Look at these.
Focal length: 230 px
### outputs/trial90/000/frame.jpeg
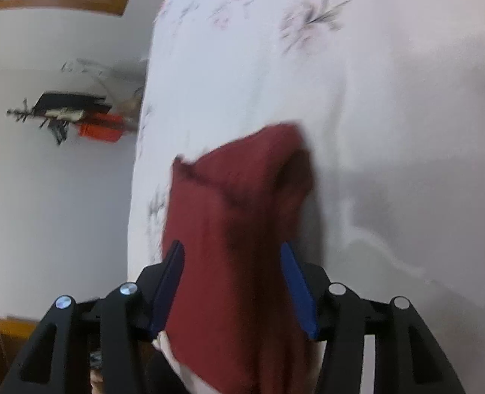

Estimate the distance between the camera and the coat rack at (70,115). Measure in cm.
Roughly 157.5 cm from the viewpoint.
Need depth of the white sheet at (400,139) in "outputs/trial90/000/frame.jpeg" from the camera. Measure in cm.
It's 13.7 cm away.
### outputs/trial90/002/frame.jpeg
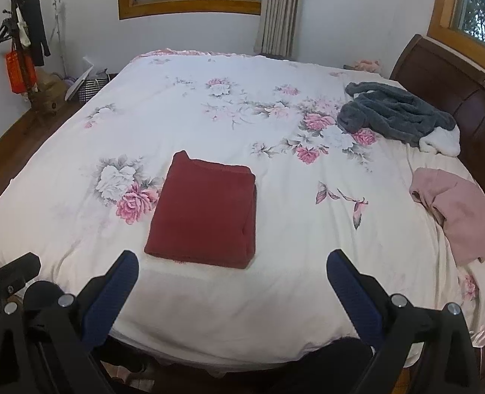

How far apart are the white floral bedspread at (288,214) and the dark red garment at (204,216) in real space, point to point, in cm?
About 21.6 cm apart.
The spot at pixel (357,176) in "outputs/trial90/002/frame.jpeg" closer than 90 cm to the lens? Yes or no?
Yes
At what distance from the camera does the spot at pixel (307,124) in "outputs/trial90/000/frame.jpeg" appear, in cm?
Close to 21.7 cm.
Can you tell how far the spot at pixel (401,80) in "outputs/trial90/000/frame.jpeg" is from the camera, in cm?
Roughly 13.1 cm from the viewpoint.
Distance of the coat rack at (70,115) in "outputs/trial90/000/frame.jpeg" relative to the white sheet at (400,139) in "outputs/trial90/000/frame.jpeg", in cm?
Looks like 232.4 cm.
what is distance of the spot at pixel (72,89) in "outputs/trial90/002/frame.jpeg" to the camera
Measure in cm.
178.5 cm, roughly.
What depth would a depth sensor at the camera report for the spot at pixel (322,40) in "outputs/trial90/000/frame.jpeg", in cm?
I'd estimate 19.9 cm.
